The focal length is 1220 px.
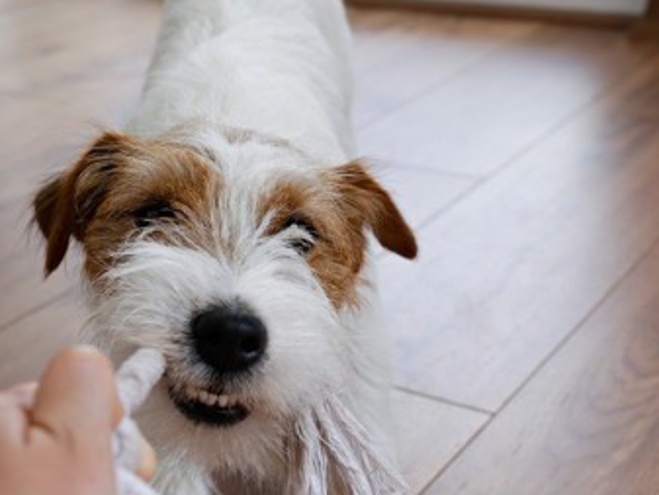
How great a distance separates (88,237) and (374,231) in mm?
273

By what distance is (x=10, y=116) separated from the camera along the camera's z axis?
8.27 feet

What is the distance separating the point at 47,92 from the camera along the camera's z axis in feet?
8.71

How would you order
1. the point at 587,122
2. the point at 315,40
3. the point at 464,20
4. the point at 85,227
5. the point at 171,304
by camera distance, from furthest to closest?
the point at 464,20 → the point at 587,122 → the point at 315,40 → the point at 85,227 → the point at 171,304

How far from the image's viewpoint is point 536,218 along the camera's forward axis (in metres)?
1.93

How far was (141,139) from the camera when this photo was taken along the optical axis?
1158mm

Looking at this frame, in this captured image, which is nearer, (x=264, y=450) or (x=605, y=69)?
(x=264, y=450)

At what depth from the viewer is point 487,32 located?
9.65 ft

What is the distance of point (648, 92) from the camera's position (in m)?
2.46

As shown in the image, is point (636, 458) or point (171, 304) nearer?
point (171, 304)

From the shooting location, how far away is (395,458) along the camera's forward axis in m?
1.24

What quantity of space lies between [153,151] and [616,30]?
6.65ft

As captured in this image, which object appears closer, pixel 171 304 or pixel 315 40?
pixel 171 304

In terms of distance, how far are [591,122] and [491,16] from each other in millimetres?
813

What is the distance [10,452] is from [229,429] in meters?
0.56

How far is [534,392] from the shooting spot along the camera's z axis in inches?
57.7

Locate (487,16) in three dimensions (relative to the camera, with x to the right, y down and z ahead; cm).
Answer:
(39, -58, 306)

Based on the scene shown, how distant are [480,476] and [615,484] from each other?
0.14 m

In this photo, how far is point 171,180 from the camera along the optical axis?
3.45ft

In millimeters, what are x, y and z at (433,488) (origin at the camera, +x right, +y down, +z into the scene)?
(109, 254, 1301)

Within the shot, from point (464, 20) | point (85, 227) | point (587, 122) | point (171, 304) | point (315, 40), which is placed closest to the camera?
point (171, 304)

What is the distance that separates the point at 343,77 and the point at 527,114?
0.62 meters

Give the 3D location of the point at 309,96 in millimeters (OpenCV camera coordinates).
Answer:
(-24, -182, 1471)
